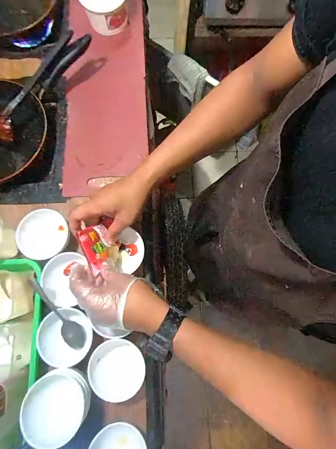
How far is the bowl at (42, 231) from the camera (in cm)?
46.7
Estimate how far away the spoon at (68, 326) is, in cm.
42.0
